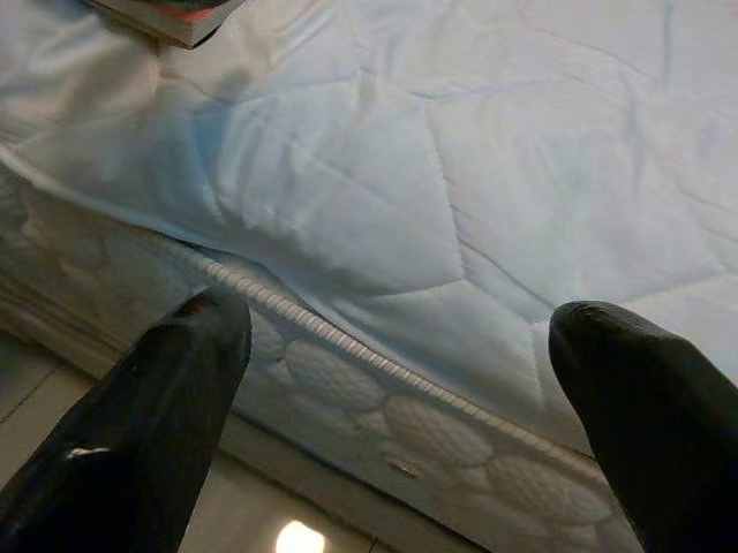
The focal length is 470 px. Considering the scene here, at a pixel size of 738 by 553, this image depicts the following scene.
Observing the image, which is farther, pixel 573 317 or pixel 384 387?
pixel 384 387

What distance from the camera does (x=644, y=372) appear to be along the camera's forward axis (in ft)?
0.233

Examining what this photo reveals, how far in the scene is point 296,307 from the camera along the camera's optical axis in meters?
0.265

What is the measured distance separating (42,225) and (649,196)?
37.4cm

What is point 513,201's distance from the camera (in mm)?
213

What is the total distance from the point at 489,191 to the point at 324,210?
7.7 cm

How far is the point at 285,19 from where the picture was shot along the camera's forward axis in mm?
248

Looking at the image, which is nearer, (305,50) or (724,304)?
(724,304)

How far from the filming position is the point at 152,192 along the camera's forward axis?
0.246m

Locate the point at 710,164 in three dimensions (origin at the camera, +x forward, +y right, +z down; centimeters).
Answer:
(22.3, 16.4, -5.3)

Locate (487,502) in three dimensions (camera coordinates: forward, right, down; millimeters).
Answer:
(317, 81, 156)

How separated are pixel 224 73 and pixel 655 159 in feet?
0.705

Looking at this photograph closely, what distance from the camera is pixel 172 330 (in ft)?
0.246

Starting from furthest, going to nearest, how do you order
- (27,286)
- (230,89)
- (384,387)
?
(27,286)
(384,387)
(230,89)

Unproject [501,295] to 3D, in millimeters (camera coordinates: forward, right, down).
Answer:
(210, 60, 10)

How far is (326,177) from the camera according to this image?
0.727 feet

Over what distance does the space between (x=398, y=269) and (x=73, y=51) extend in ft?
0.683

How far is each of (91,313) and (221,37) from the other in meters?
0.305

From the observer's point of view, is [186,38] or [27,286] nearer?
[186,38]

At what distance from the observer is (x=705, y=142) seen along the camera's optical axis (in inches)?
9.05

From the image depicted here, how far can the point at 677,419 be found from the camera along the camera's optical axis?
0.211ft

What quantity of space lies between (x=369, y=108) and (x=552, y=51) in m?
0.114

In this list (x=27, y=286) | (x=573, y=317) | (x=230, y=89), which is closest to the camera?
(x=573, y=317)
